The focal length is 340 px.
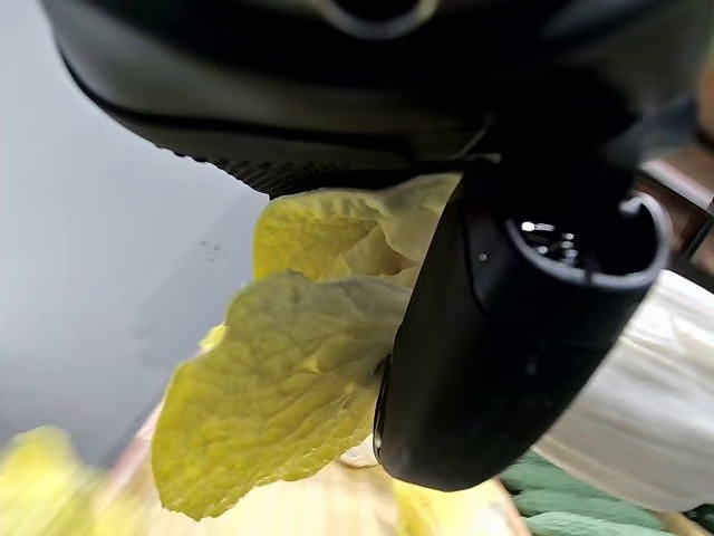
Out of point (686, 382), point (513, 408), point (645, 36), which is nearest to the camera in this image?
point (645, 36)

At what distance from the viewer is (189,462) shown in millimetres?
91

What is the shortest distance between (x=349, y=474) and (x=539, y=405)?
0.378m

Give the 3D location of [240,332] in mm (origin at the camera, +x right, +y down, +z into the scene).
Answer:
(-35, 13, 90)

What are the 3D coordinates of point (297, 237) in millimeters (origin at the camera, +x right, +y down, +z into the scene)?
(-23, -14, 103)

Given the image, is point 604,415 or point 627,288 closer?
point 627,288

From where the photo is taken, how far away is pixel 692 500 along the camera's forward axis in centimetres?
9.0

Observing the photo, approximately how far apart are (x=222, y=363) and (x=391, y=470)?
5.2 centimetres

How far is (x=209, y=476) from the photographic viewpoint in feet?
0.308

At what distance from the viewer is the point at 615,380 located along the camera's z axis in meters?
0.090

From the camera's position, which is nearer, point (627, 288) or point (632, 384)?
point (627, 288)

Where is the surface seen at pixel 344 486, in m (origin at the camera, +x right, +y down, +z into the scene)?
(-0.032, 0.217, 0.363)

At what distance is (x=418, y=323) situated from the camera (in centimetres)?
6.7

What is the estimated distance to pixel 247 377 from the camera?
90 millimetres

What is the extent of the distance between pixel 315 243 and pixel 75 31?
0.069 m

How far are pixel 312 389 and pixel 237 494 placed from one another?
4.0 centimetres

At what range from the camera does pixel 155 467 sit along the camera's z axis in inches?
3.60

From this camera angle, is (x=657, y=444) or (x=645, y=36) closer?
(x=645, y=36)

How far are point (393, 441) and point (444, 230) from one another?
53 mm

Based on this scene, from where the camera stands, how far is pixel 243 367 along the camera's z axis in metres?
0.090

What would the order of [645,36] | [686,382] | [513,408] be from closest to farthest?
[645,36] → [513,408] → [686,382]

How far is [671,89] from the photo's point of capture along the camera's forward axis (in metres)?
0.045

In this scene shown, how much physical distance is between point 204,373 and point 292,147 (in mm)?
63
